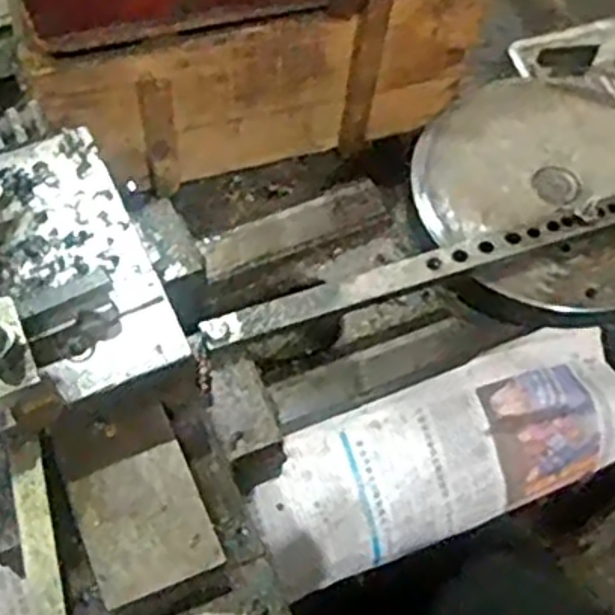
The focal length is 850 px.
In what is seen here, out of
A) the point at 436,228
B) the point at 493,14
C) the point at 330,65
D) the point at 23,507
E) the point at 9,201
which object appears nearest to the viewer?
the point at 23,507

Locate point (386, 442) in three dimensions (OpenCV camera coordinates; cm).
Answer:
(5.7, 9.8, 61.9)

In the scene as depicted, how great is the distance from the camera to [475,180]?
602 mm

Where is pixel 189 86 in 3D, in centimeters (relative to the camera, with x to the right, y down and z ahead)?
(-9.3, -17.1, 66.9)

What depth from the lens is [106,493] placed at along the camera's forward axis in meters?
0.46

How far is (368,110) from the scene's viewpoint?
0.76m

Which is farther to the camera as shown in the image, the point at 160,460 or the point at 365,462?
the point at 365,462

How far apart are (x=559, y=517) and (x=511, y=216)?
916 millimetres

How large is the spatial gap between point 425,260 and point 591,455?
0.748 feet

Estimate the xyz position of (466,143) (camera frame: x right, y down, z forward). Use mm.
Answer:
(108, -112, 615)

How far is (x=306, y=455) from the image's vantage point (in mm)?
612

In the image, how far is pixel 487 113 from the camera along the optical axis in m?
0.63

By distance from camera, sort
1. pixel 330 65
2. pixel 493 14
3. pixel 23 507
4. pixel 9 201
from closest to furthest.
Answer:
pixel 23 507, pixel 9 201, pixel 330 65, pixel 493 14

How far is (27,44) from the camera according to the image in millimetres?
606

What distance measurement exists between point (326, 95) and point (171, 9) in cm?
16.5

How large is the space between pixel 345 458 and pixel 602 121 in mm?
298

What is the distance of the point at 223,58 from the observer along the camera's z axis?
65.9 cm

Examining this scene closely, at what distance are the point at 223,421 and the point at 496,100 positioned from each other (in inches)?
12.15

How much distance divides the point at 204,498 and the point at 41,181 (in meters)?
0.22

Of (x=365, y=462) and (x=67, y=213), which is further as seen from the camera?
(x=365, y=462)

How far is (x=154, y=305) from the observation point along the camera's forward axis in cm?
47.7

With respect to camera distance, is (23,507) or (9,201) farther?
(9,201)

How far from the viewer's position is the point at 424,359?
55.7 cm
